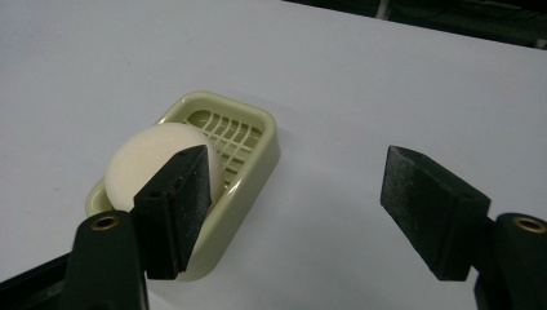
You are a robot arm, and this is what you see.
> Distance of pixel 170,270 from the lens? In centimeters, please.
Depth: 7.0 cm.
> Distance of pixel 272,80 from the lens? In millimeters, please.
Around 274 mm.
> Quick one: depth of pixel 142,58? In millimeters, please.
310 mm.
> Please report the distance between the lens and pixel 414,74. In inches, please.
I'd estimate 10.5 in.
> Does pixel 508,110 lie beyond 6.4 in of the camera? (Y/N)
Y
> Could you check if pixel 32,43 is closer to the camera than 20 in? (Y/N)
Y
